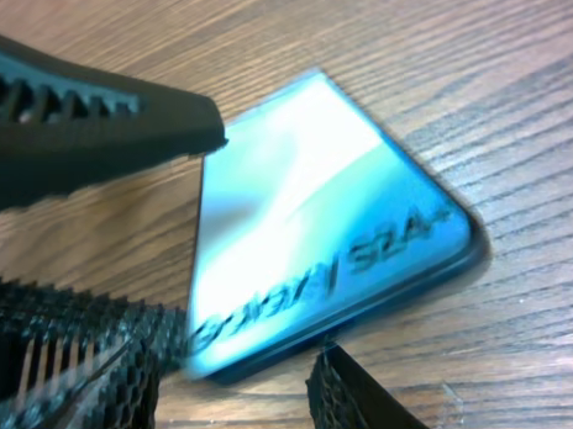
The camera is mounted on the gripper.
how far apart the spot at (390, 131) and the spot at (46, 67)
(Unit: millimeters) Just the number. 161
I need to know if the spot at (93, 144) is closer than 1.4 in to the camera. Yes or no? No
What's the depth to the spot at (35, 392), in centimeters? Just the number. 10.7
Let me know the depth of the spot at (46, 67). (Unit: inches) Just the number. 3.0
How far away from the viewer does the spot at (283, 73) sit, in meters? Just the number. 0.228
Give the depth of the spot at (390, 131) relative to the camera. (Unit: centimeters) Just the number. 20.3
